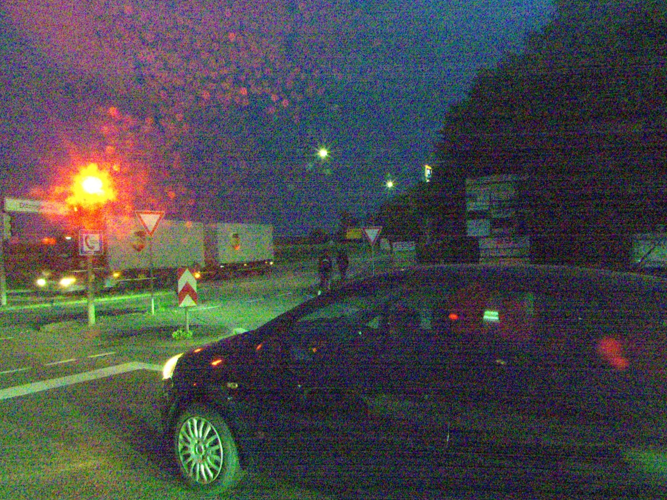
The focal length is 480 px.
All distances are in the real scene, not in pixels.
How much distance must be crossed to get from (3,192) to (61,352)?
12005 millimetres

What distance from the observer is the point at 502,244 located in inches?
976

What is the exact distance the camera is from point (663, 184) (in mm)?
19361

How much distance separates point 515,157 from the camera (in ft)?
80.2

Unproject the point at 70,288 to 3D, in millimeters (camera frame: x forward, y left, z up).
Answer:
(23644, 12981, -1810)

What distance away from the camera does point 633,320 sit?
6.57 ft

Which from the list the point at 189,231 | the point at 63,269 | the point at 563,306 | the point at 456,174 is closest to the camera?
the point at 563,306

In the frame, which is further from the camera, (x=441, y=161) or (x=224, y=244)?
(x=224, y=244)

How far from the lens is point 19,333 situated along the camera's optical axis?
35.6 feet

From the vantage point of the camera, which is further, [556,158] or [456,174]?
[456,174]

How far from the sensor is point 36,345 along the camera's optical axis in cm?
913

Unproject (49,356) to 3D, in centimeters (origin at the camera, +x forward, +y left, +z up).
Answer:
(795, 474, -170)

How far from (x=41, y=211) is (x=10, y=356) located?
12.1 metres

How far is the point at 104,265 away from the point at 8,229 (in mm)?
7981

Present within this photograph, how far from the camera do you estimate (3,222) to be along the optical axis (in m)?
17.2

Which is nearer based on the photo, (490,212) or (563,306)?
(563,306)

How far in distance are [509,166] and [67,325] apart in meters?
21.7

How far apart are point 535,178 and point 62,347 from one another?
18.5 metres

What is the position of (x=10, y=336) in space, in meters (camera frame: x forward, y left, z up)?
(10.29, 6.96, -1.80)

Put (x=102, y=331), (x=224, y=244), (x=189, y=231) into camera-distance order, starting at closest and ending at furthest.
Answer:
(x=102, y=331), (x=189, y=231), (x=224, y=244)

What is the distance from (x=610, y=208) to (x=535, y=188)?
3015 mm

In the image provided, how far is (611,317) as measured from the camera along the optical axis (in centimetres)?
212

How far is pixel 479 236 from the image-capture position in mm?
25361
